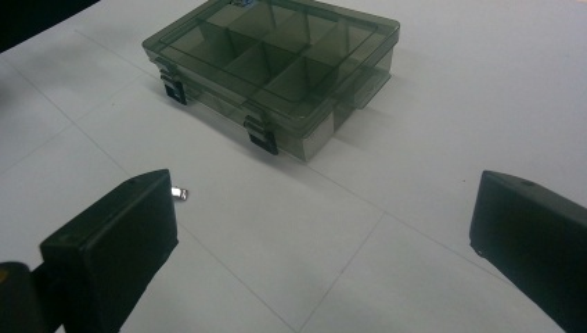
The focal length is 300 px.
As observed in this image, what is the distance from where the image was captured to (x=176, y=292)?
0.193 meters

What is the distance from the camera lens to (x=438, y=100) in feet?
0.822

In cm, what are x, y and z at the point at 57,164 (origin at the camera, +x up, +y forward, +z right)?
(0.2, 27.9, -22.0)

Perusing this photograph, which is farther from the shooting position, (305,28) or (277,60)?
(305,28)

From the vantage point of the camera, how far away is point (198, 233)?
0.214 metres

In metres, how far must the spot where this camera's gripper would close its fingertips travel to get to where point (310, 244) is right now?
0.096

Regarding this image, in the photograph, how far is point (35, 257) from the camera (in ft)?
0.737

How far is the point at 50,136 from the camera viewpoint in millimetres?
305

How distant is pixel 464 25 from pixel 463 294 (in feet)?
0.869

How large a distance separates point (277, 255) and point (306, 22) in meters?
0.228

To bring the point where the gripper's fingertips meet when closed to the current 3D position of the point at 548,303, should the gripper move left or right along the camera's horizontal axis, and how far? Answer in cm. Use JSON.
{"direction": "right", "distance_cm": 5.1}

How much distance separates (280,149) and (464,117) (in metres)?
0.148

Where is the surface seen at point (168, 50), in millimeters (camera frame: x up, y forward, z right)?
(104, 269, -112)

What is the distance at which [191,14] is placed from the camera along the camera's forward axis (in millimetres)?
311

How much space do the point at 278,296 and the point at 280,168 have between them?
94 millimetres

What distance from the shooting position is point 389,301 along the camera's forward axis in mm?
171

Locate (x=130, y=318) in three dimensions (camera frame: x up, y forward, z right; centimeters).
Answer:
(-9.6, 18.8, -10.2)

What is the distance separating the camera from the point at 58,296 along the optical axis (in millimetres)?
58

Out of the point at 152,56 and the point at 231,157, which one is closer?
the point at 231,157

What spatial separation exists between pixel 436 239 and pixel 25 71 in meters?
0.510

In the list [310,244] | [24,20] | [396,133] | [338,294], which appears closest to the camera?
[338,294]

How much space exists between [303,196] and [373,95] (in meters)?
0.088

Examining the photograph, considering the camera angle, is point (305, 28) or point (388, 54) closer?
point (388, 54)

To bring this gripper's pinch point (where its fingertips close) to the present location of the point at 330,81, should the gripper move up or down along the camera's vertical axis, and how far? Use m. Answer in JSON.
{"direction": "up", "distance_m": 0.066}

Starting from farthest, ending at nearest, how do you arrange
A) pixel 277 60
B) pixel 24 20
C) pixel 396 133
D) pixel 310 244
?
pixel 24 20, pixel 277 60, pixel 396 133, pixel 310 244

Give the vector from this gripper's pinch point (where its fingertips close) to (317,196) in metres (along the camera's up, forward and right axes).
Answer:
(-0.015, 0.104, 0.009)

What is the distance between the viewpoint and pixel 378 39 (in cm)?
25.1
